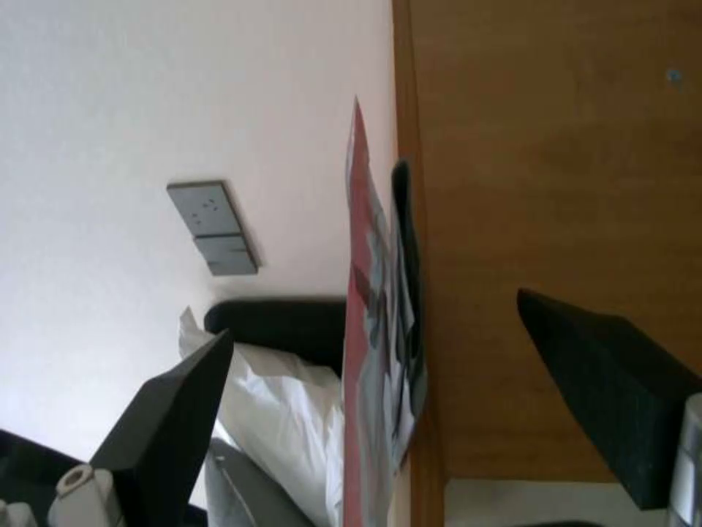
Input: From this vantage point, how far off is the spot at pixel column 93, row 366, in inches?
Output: 39.6 inches
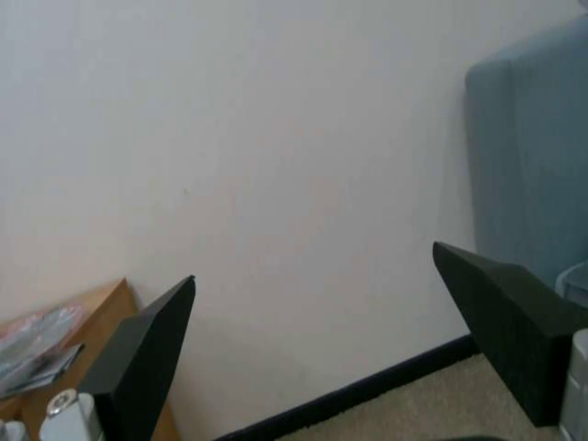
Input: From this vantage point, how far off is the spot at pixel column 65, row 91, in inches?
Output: 23.5 inches
